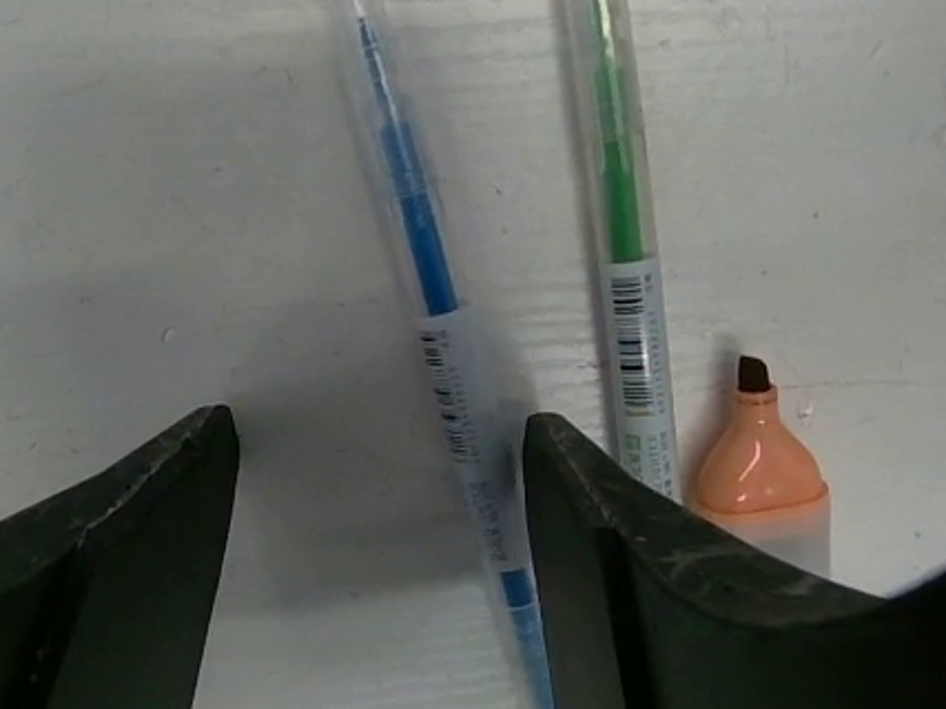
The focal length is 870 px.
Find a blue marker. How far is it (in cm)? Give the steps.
Location: (397, 167)
Edges: (426, 366), (483, 350)
Size in pixels = √((483 − 426)² + (366 − 350)²) = 59 px
Physical size ≈ 1.0 cm
Depth = focal length × physical size / size in pixels = 870 × 1.0 / 59 = 14.7 cm
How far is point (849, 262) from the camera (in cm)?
15.1
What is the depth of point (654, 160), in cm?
14.4
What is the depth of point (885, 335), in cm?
15.5
